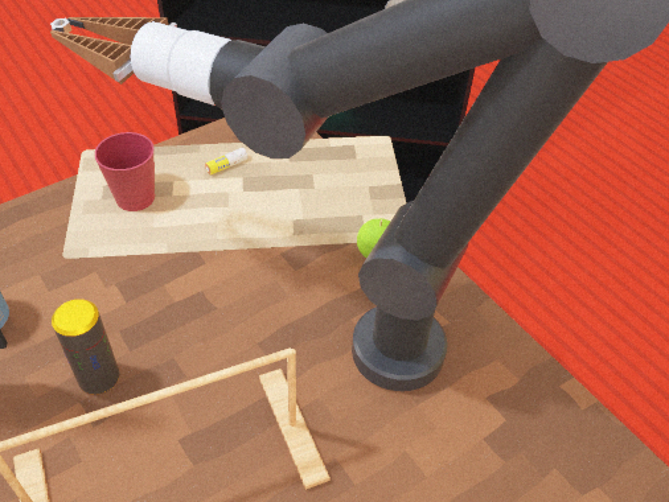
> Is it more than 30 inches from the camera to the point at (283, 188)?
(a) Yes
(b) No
a
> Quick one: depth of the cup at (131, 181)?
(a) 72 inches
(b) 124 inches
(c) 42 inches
c
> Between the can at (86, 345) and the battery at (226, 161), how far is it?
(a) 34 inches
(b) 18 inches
b
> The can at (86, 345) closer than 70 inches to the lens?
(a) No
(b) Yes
b
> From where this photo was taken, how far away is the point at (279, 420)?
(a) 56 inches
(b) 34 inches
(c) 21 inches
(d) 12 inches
b
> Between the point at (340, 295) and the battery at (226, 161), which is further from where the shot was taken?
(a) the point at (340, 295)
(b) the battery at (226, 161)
b
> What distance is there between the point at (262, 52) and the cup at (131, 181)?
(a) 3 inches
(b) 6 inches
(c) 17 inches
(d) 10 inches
c
